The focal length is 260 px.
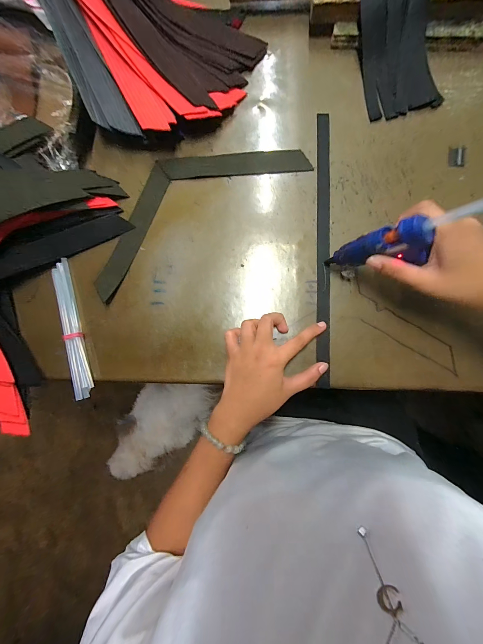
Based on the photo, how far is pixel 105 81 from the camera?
330mm

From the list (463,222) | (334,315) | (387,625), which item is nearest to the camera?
(387,625)

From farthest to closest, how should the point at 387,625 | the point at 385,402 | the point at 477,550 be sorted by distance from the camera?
the point at 385,402 > the point at 477,550 > the point at 387,625

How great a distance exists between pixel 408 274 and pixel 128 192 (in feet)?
1.215

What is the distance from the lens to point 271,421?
0.440m

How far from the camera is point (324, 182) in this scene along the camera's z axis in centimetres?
35.6

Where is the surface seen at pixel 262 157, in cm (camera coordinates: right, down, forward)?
(2.9, -23.0, 36.7)

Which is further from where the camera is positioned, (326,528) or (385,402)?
(385,402)

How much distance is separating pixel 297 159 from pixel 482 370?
1.175 feet

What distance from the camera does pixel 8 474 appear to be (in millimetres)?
901

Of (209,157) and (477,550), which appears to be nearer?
(477,550)

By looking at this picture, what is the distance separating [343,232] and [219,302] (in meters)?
0.188

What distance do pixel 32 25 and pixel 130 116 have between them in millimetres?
149

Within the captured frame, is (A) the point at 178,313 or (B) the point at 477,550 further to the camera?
(A) the point at 178,313

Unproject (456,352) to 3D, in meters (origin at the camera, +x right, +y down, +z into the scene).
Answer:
(0.263, 0.037, 0.322)

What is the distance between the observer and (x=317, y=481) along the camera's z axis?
0.238 meters

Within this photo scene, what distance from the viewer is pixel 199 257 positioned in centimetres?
35.2

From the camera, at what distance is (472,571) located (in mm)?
165

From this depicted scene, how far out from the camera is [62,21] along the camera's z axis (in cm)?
30.7

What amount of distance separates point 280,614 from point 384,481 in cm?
12.7

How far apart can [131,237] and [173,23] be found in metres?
0.279

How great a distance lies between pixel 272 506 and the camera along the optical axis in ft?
0.706

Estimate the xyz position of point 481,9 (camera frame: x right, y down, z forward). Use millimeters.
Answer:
(310, -404, 340)
